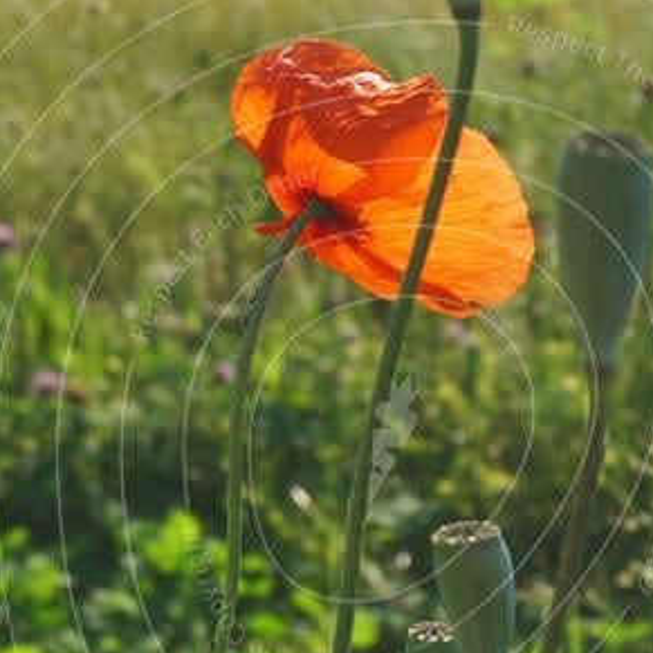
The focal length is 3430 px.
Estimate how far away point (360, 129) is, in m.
0.367
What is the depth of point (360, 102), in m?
0.368
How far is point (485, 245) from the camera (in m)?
0.372
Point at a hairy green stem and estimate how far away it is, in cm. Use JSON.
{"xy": [351, 600], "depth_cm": 33.9}
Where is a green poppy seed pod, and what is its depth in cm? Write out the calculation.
Location: (604, 232)
Endpoints: (602, 369), (606, 133)
Span in the image = sqrt((606 - 602)^2 + (369 - 133)^2) = 236 px
Actual span ≈ 2.1 cm
Distance from the camera = focal length * actual span / span in the image = 3430 * 2.1 / 236 = 30.5 cm
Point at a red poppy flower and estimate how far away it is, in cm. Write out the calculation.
Location: (380, 176)
Endpoints: (245, 66), (519, 288)
Span in the image = sqrt((519 - 245)^2 + (288 - 66)^2) = 353 px
Actual span ≈ 3.8 cm
Distance from the camera = focal length * actual span / span in the image = 3430 * 3.8 / 353 = 36.9 cm
